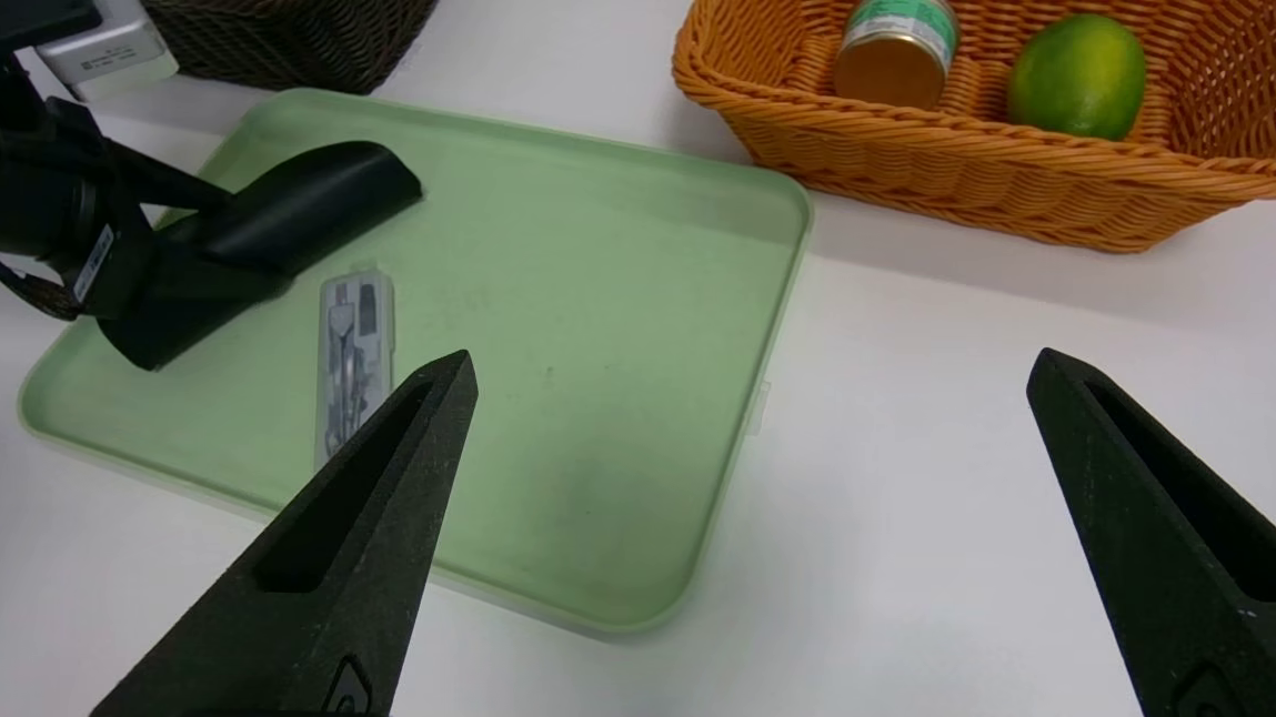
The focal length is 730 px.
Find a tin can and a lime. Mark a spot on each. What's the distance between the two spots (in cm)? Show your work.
Tin can: at (882, 37), depth ≈ 38.6 cm
Lime: at (1078, 70), depth ≈ 35.9 cm
Gap across the image ≈ 9.6 cm
Depth gap = 38.6 - 35.9 = 2.7 cm
Straight-line distance = sqrt(gap across the image^2 + depth gap^2) = sqrt(9.6^2 + 2.7^2) = 10.0 cm
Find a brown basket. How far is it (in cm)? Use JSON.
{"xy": [1074, 190], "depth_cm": 34.5}
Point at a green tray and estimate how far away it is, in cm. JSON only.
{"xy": [590, 259], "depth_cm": 41.2}
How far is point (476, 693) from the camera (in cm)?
30.1
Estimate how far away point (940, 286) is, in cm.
39.2
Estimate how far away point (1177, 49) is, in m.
0.409
